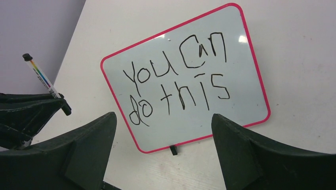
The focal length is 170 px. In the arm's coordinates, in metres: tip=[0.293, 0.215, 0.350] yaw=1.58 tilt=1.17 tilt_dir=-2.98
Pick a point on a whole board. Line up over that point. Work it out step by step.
Whole board: pixel (237, 99)
Where the gripper would land: (205, 133)
Gap right in the picture ≈ 0.082 m
Gap up in the picture ≈ 0.074 m
Picture right, in the arm's axes = (cos(yaw), sin(yaw)) = (cos(1.58), sin(1.58)) = (-0.009, 1.000)
Picture up, in the arm's axes = (-sin(yaw), cos(yaw)) = (-1.000, -0.009)
Move = gap right × picture right + gap up × picture up = 0.082 × (-0.009, 1.000) + 0.074 × (-1.000, -0.009) = (-0.075, 0.081) m
Goal = tip + move = (0.293, 0.215) + (-0.075, 0.081) = (0.218, 0.296) m
Length of the move = √((-0.075)² + 0.081²) = 0.110 m
Lined up to begin with (within 0.02 m)? 0.110 ≥ 0.02, so no
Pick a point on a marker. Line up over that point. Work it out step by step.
Marker: pixel (45, 83)
Where the gripper would land: (205, 133)
Gap right in the picture ≈ -0.221 m
Gap up in the picture ≈ 0.069 m
Picture right, in the arm's axes = (cos(yaw), sin(yaw)) = (cos(1.58), sin(1.58)) = (-0.009, 1.000)
Picture up, in the arm's axes = (-sin(yaw), cos(yaw)) = (-1.000, -0.009)
Move = gap right × picture right + gap up × picture up = -0.221 × (-0.009, 1.000) + 0.069 × (-1.000, -0.009) = (-0.067, -0.222) m
Goal = tip + move = (0.293, 0.215) + (-0.067, -0.222) = (0.226, -0.007) m
Length of the move = √((-0.067)² + (-0.222)²) = 0.232 m
Lined up to begin with (within 0.02 m)? 0.232 ≥ 0.02, so no
